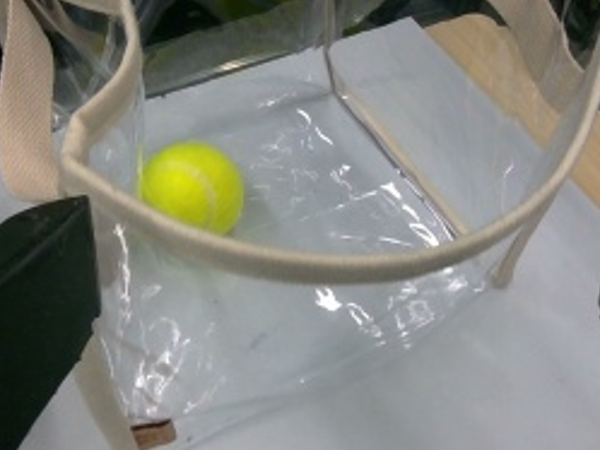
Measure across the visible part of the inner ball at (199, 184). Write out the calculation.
Physical span ~ 6.2 cm
Endpoints: (150, 160), (243, 206)
Apparent span = sqrt((243 - 150)**2 + (206 - 160)**2) = 104 px
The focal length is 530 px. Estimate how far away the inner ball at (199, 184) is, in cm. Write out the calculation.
Distance from the camera = focal length * physical span / apparent span = 530 * 6.2 / 104 = 31.6 cm
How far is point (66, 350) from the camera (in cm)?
7.6
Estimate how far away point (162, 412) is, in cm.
28.7
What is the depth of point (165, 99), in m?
0.428
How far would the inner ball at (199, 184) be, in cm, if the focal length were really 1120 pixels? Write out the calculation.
Distance from the camera = focal length * physical span / apparent span = 1120 * 6.2 / 104 = 66.8 cm
